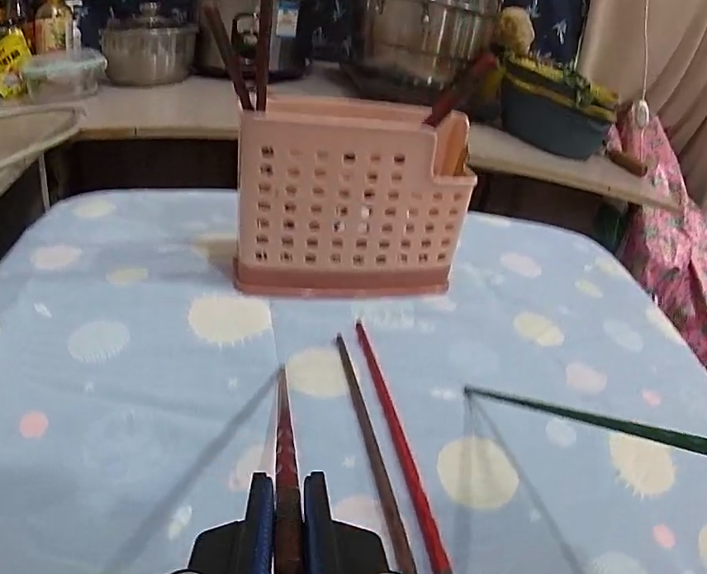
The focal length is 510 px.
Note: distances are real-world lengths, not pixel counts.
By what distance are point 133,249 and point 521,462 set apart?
36.0cm

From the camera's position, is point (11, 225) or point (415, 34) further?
point (415, 34)

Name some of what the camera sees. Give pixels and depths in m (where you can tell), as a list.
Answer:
- bright red chopstick (406,462): 0.277 m
- dark red chopstick (284,446)
- pink perforated utensil holder (353,215): 0.378 m
- light blue planet-print cloth (88,446): 0.248 m

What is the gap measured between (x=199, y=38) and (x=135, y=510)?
2.970ft

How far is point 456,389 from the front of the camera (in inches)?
13.36

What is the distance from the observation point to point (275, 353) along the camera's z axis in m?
0.341

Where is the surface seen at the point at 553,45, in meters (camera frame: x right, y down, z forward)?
(0.512, -0.611, 1.104)

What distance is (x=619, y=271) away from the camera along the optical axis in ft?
1.866

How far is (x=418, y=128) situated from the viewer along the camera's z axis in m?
0.349

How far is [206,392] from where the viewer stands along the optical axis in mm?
299

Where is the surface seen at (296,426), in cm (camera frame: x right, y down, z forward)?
(-3.3, 8.2, 29.0)

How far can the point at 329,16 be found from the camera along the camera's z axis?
1133mm

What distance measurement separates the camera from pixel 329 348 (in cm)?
35.4

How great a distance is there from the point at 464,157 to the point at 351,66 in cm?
64.6

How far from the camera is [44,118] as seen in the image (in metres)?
0.548

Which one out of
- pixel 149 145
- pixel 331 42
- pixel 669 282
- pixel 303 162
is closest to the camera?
pixel 303 162

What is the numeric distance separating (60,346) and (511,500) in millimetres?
311

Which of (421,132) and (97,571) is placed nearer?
(97,571)
